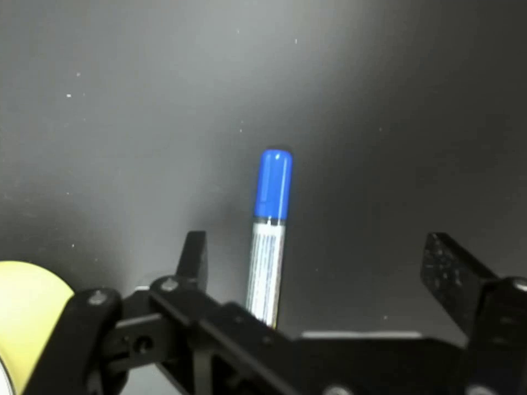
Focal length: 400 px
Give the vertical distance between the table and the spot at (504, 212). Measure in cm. 0.0
